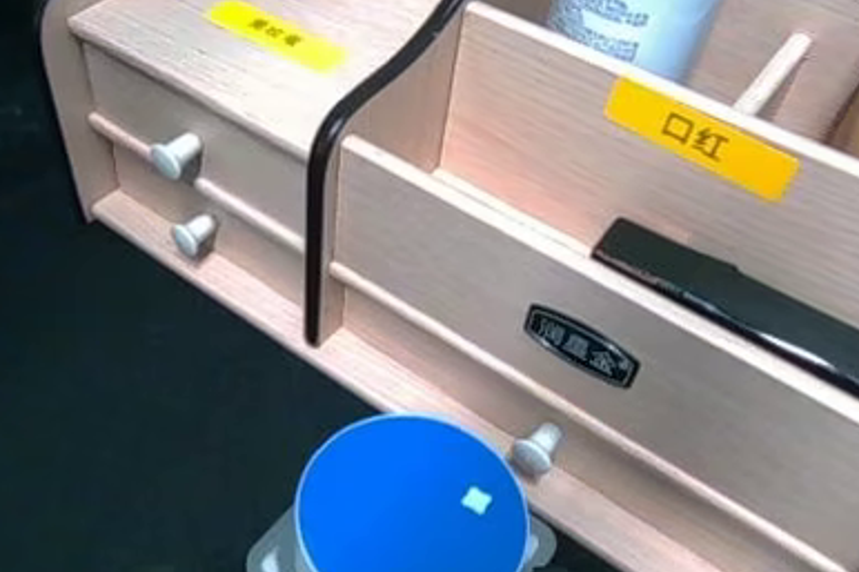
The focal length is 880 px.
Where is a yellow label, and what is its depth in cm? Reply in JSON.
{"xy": [706, 141], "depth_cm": 22.2}
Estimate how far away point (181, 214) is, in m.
0.314
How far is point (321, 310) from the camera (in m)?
0.276
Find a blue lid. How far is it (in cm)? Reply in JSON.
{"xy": [415, 524], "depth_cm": 19.7}
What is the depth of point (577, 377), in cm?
22.3
